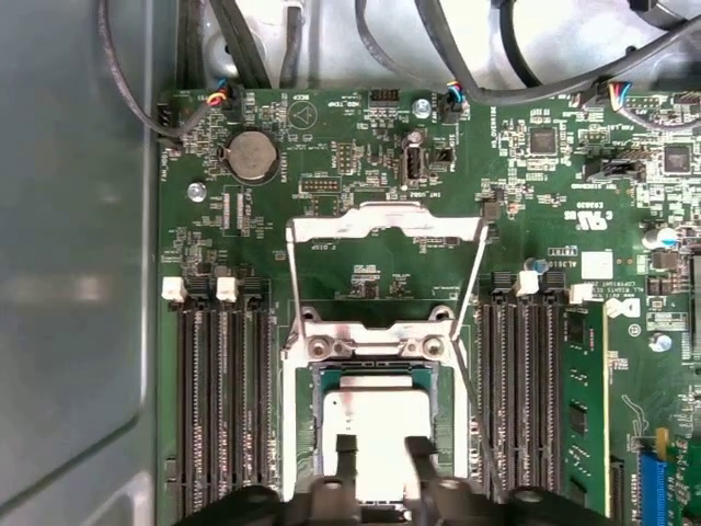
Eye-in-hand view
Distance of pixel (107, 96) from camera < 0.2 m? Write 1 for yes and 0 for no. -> 1
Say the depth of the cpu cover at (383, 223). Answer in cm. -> It's 13.1 cm away.
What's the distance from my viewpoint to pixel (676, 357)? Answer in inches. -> Somewhere near 7.1 in.
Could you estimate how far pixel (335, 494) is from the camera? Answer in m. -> That's 0.100 m.
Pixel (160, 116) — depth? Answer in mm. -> The depth is 173 mm.
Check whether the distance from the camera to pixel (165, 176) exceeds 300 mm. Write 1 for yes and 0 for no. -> 0
